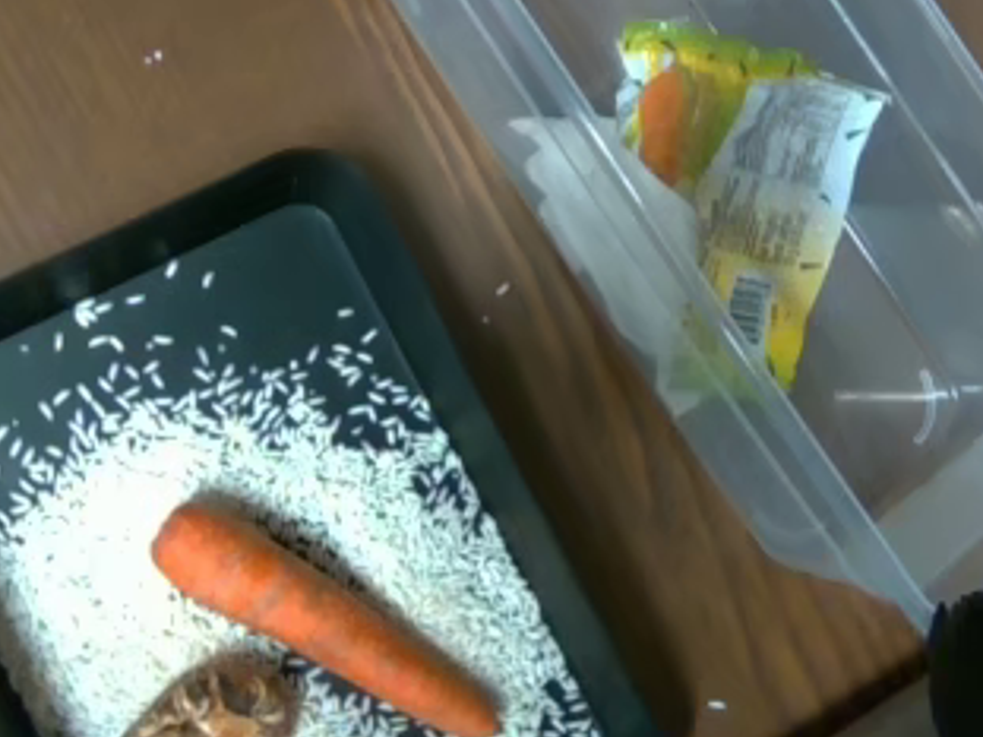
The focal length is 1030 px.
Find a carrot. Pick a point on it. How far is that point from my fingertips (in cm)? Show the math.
Where the fingertips would meet: at (438, 653), depth ≈ 9.5 cm
Carrot: at (222, 558), depth ≈ 33.2 cm
Ahead = object depth - fingertip depth = 33.2 - 9.5 = 23.7 cm
Right of the fingertips ≈ -7.2 cm
Down from the fingertips ≈ 5.3 cm
Straight-line distance = √(ahead² + right² + down²) = √(23.7² + (-7.2)² + 5.3²) = 25.3 cm
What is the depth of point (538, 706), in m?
0.373
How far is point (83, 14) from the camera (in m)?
0.381
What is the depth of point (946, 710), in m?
0.095
